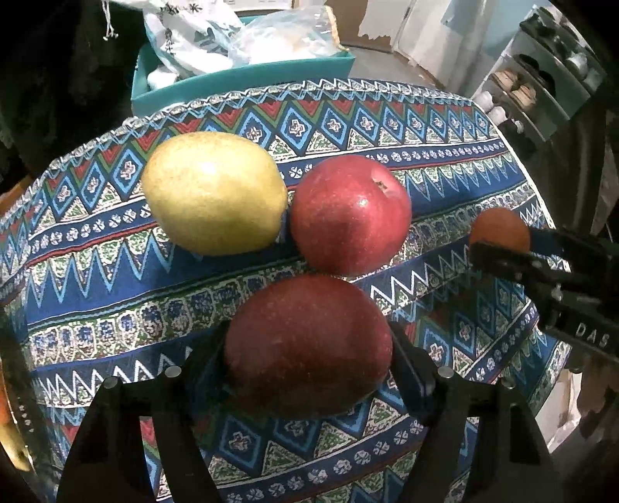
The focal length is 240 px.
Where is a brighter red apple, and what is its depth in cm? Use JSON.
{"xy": [351, 214], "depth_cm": 10.6}
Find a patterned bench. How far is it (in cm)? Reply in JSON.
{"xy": [444, 186], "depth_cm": 20.2}
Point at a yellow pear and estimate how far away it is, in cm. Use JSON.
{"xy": [213, 193], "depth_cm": 9.5}
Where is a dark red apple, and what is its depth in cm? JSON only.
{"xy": [309, 344], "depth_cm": 7.8}
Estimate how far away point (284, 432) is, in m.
0.12
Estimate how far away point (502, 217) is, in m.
0.11
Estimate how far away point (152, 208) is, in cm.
9.9
